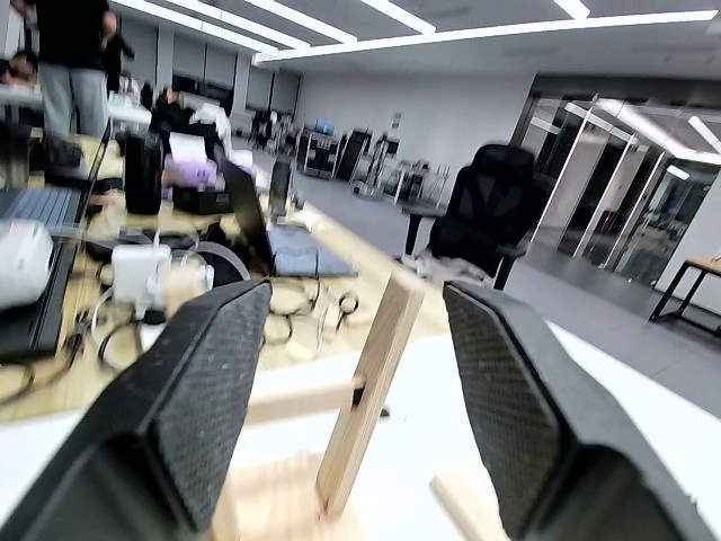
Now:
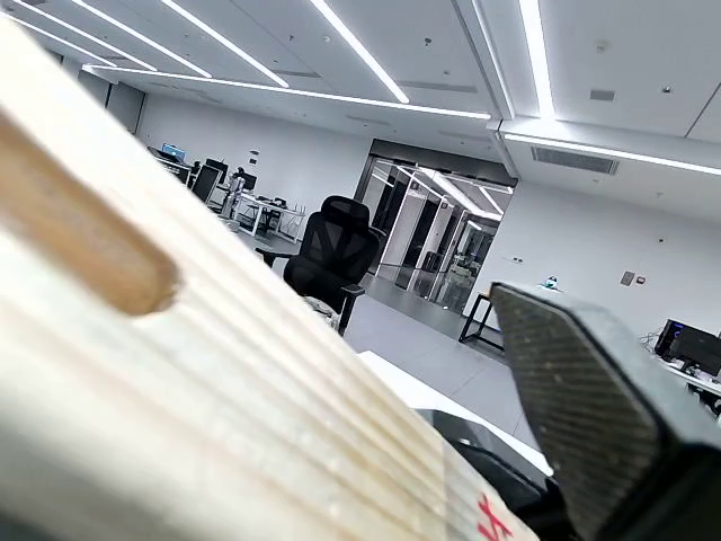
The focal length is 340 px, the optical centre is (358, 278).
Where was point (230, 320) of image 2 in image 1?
out of view
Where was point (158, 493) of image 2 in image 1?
out of view
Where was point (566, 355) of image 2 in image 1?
on the gripper
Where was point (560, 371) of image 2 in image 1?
on the gripper
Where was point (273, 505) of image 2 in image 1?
out of view
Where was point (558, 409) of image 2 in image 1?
on the gripper
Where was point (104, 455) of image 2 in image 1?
out of view
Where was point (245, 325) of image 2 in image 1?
out of view
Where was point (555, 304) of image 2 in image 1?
on the gripper
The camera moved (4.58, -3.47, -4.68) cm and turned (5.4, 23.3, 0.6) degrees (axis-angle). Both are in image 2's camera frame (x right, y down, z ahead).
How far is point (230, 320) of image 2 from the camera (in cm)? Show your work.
Same point in image 1: out of view, so can't triangulate
Estimated depth ≈ 4.3 cm
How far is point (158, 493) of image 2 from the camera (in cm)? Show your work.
Same point in image 1: out of view, so can't triangulate
Estimated depth ≈ 3.2 cm
